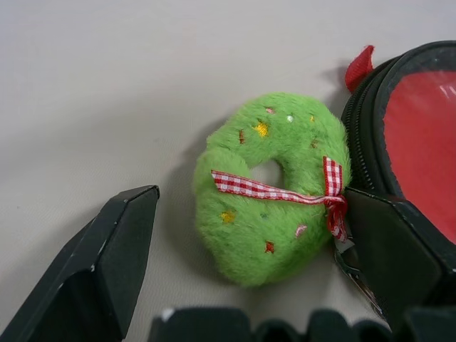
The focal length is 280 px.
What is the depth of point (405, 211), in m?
0.072
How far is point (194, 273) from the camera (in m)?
0.097
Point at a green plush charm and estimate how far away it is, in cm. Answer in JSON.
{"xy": [263, 231], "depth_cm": 8.9}
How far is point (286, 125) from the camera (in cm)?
10.6
